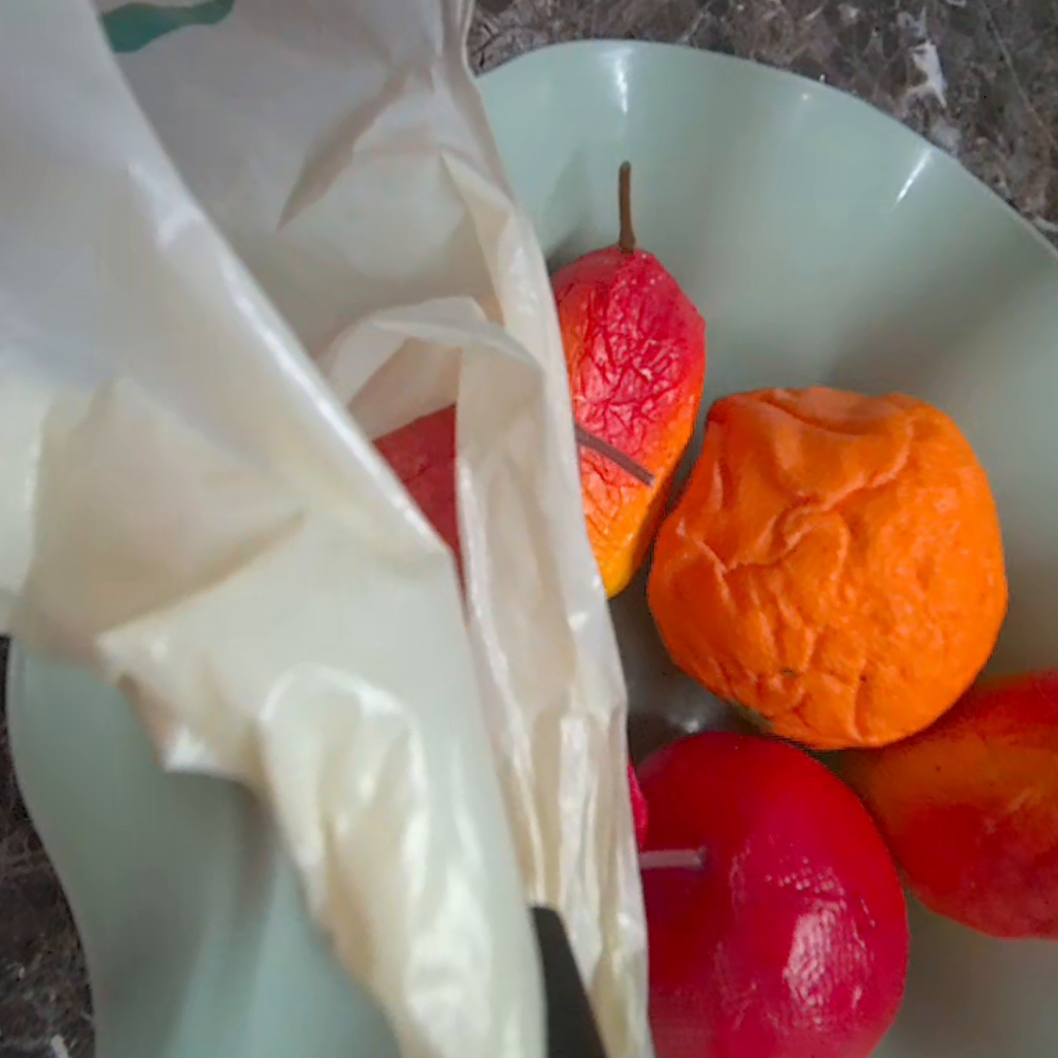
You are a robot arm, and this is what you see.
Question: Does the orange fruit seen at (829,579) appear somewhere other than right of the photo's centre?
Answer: no

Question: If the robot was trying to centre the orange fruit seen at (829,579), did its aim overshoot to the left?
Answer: yes

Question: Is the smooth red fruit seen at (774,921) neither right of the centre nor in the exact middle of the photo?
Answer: no

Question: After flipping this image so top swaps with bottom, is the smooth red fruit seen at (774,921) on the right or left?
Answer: right

